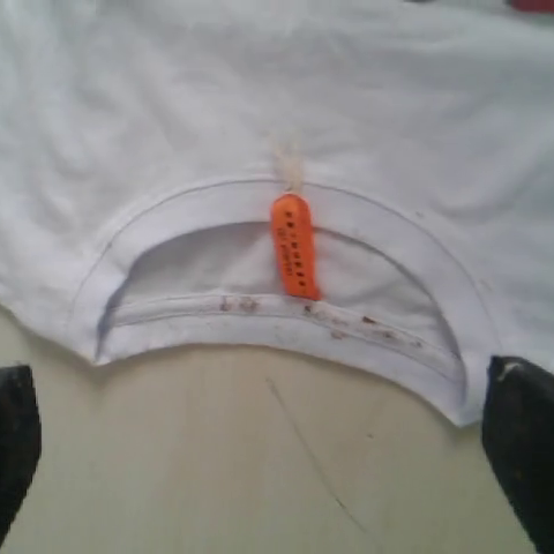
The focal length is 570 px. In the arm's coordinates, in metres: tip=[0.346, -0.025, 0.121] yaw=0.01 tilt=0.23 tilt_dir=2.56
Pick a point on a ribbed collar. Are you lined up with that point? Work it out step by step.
Ribbed collar: pixel (278, 328)
Going straight down, the gripper lands at: (315, 256)
Error right in the image ≈ -0.016 m
Error up in the image ≈ -0.038 m
Image right, in the arm's axes = (cos(yaw), sin(yaw)) = (cos(0.01), sin(0.01)) = (1.000, 0.010)
Image up, in the arm's axes = (-sin(yaw), cos(yaw)) = (-0.010, 1.000)
Move = error right × image right + error up × image up = -0.016 × (1.000, 0.010) + (-0.038) × (-0.010, 1.000) = (-0.016, -0.038) m
Target = tip + move = (0.346, -0.025) + (-0.016, -0.038) = (0.330, -0.063) m
Length of the move = √((-0.016)² + (-0.038)²) = 0.041 m
Lined up (within 0.02 m)? 0.041 ≥ 0.02, so no
